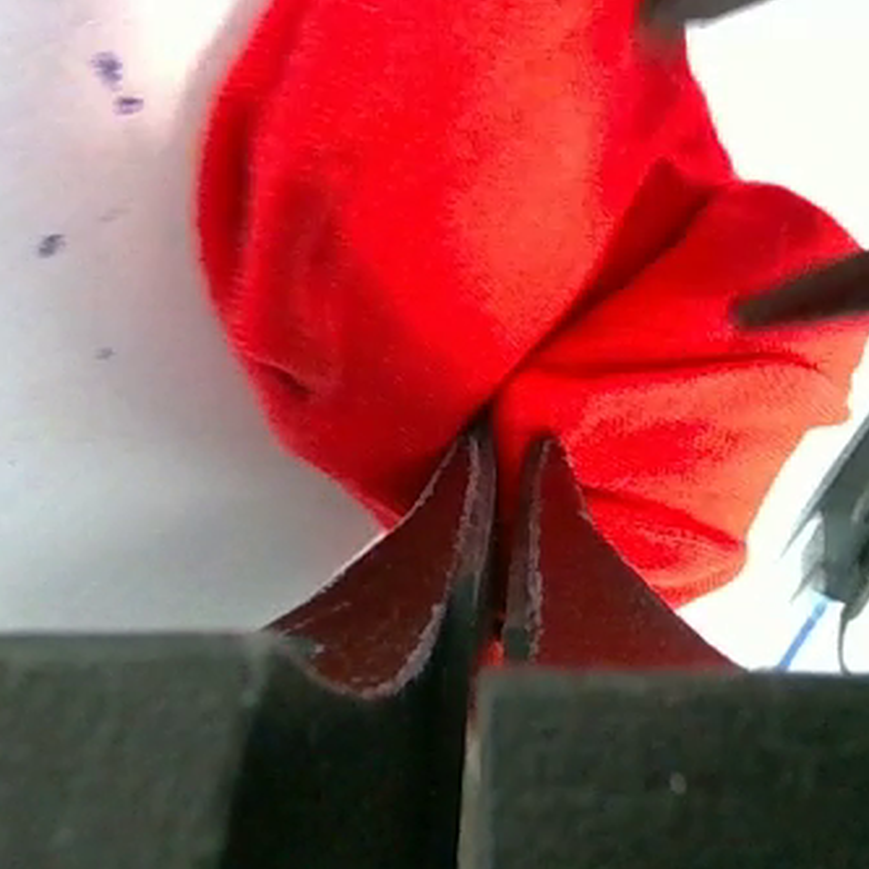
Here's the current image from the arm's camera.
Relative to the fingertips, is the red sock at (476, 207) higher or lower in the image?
higher

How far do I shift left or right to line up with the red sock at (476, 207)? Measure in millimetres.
left by 4

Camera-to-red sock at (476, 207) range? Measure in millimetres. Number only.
128

